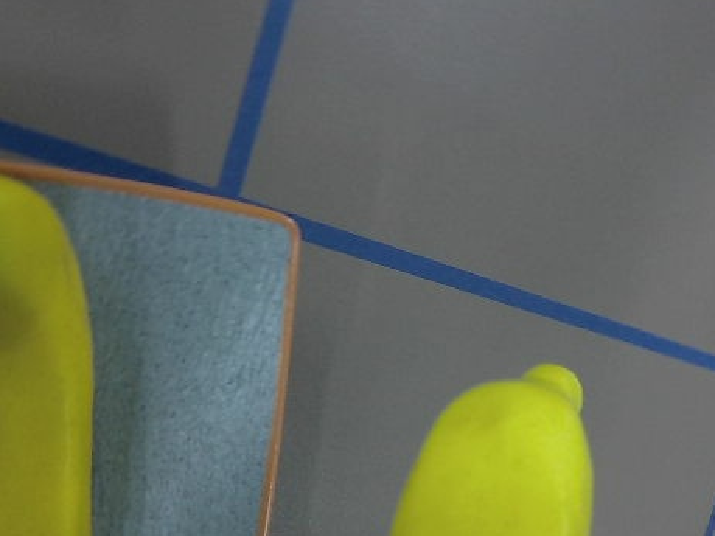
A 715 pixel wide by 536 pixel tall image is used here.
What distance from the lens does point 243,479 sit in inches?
10.39

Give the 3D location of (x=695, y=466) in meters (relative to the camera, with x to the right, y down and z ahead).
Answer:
(0.232, 0.136, 0.476)

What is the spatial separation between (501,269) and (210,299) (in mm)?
178

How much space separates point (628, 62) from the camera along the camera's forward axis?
398 millimetres

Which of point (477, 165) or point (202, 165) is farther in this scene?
point (477, 165)

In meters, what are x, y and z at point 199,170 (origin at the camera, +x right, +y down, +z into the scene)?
(-0.064, -0.040, 0.300)

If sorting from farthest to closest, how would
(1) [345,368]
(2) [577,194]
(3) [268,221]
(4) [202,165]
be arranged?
(2) [577,194]
(1) [345,368]
(4) [202,165]
(3) [268,221]

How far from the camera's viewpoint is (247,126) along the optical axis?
307 mm

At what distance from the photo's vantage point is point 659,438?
1.493 feet

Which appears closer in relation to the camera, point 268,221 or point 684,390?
point 268,221

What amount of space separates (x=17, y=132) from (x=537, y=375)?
0.20 m

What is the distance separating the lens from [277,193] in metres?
0.32

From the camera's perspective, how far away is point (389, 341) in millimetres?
352

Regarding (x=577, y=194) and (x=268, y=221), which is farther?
(x=577, y=194)

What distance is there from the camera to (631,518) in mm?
454

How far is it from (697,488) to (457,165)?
302 millimetres

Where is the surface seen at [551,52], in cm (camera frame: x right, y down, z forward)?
(9.9, -11.1, 37.2)

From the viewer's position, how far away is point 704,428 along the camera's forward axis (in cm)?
47.5

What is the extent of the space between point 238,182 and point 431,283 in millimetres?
109

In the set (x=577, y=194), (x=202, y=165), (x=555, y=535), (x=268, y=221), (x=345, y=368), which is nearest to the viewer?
(x=555, y=535)

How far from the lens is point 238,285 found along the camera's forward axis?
0.25m

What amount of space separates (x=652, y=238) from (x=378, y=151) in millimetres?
193

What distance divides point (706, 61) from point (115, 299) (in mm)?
366
